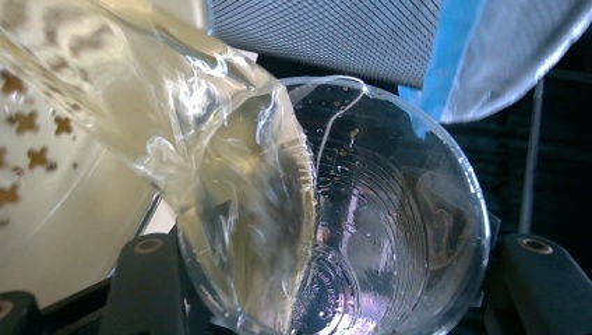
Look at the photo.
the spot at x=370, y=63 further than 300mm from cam nope
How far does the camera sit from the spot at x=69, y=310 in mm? 59mm
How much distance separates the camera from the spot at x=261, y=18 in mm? 188mm
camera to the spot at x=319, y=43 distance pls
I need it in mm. 199mm
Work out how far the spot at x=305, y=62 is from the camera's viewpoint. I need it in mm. 222mm
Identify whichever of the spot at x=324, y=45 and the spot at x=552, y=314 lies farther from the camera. the spot at x=324, y=45
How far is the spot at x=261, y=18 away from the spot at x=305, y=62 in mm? 46mm
